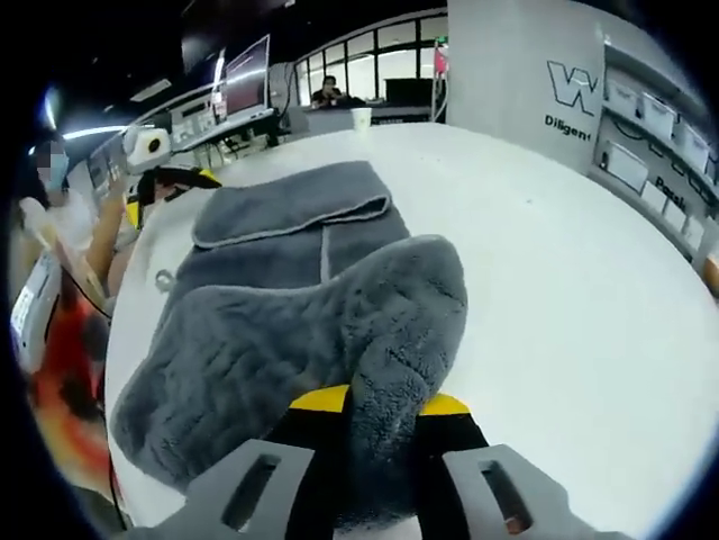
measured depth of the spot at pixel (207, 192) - 16.1 inches
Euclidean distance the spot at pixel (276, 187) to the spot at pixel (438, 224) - 9.2 inches
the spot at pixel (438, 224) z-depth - 9.9 inches
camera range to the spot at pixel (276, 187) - 12.2 inches
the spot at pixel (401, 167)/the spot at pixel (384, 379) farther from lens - the spot at pixel (401, 167)
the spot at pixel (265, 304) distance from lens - 6.0 inches
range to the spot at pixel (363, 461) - 2.8 inches
